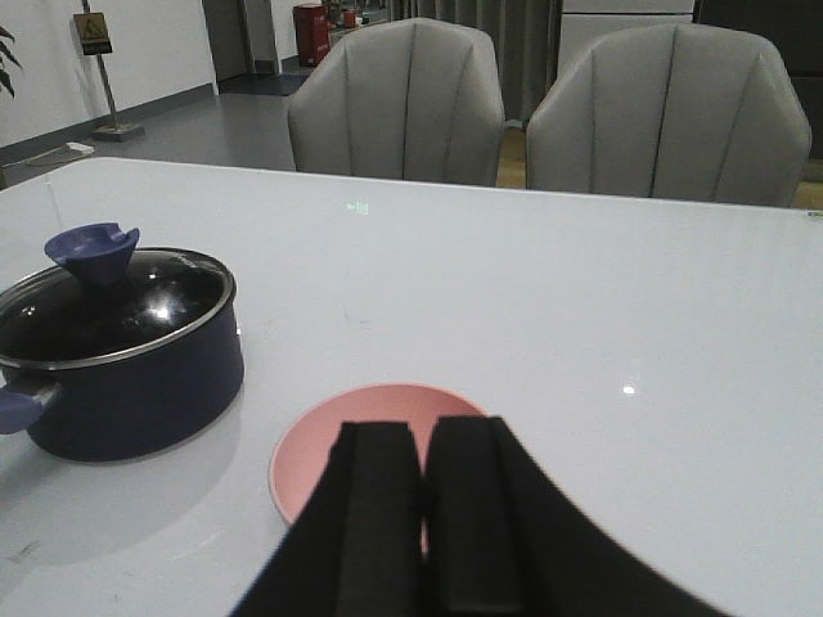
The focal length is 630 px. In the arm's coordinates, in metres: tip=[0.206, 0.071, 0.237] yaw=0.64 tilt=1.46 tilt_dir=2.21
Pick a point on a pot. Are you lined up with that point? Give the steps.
Pot: pixel (121, 360)
Spot straight below the gripper: (424, 467)
Error right in the picture ≈ -0.193 m
Error up in the picture ≈ 0.247 m
Picture right, in the arm's axes = (cos(yaw), sin(yaw)) = (cos(0.64), sin(0.64)) = (0.802, 0.597)
Picture up, in the arm's axes = (-sin(yaw), cos(yaw)) = (-0.597, 0.802)
Move = error right × picture right + error up × picture up = -0.193 × (0.802, 0.597) + 0.247 × (-0.597, 0.802) = (-0.302, 0.083) m
Goal = tip + move = (0.206, 0.071) + (-0.302, 0.083) = (-0.096, 0.154) m
Length of the move = √((-0.302)² + 0.083²) = 0.313 m
Lined up (within 0.02 m)? 0.313 ≥ 0.02, so no
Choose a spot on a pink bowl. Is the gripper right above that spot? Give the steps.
Pink bowl: pixel (301, 453)
Spot straight below the gripper: (424, 467)
Error right in the picture ≈ -0.081 m
Error up in the picture ≈ 0.205 m
Picture right, in the arm's axes = (cos(yaw), sin(yaw)) = (cos(0.64), sin(0.64)) = (0.802, 0.597)
Picture up, in the arm's axes = (-sin(yaw), cos(yaw)) = (-0.597, 0.802)
Move = error right × picture right + error up × picture up = -0.081 × (0.802, 0.597) + 0.205 × (-0.597, 0.802) = (-0.187, 0.116) m
Goal = tip + move = (0.206, 0.071) + (-0.187, 0.116) = (0.019, 0.187) m
Length of the move = √((-0.187)² + 0.116²) = 0.220 m
Lined up (within 0.02 m)? 0.220 ≥ 0.02, so no
